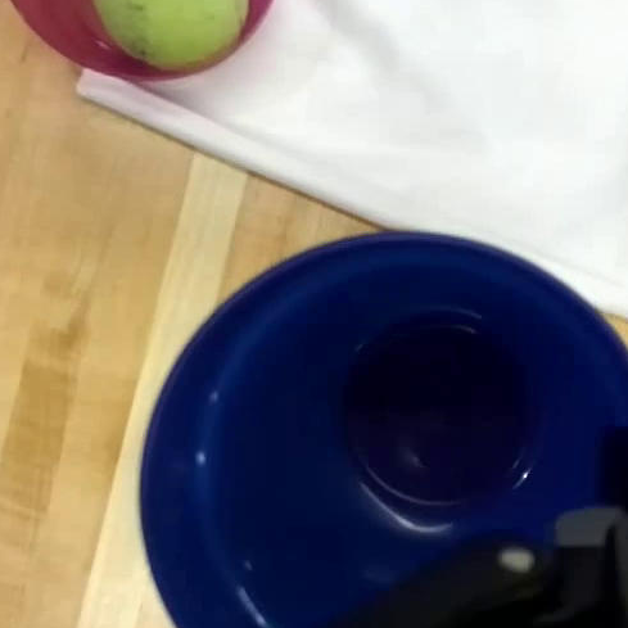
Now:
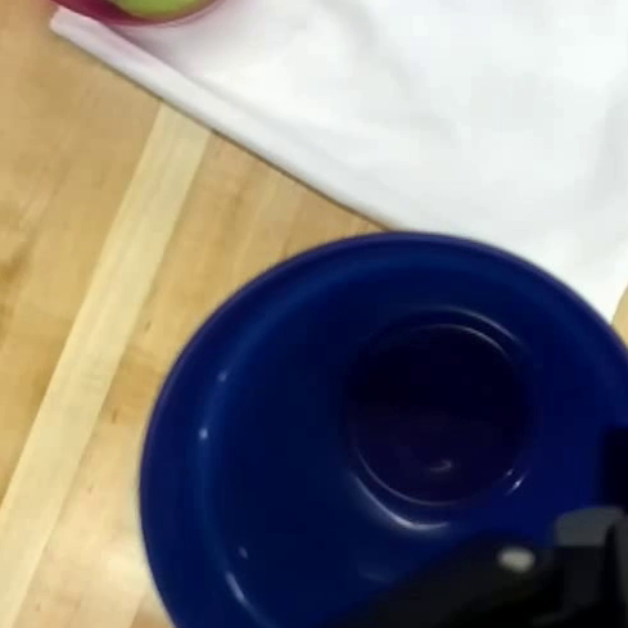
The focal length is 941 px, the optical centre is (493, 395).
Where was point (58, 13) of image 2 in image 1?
[83, 77]
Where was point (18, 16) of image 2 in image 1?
[43, 85]
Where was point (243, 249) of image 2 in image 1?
hidden
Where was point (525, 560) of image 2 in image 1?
on the gripper
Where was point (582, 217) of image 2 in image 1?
[622, 209]
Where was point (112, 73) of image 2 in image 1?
[143, 129]
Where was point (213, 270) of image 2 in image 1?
hidden
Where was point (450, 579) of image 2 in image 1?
on the gripper
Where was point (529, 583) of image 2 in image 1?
on the gripper
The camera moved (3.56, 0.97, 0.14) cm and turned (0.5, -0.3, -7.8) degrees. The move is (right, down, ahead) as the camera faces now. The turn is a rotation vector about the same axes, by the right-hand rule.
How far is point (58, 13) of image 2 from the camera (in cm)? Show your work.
Same point in image 1: (83, 77)
Lens distortion: small
Without the rotation = (83, 77) rotated by (-0.5, 0.3, 7.8) degrees = (136, 35)
Parallax in x = 136 − 58 = 78 px
Pixels from centre = 136 − 493 = -357 px
Depth = (focal length × move right − pixels from centre × move ahead) / parallax = (941 × 3.56 − (-357) × 0.14) / 78 = (3349.96 − (-49.98)) / 78 = 3399.94 / 78 = 43.6 cm
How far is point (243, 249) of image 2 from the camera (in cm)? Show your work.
Same point in image 1: hidden, so can't triangulate
Estimated depth ≈ 46.9 cm
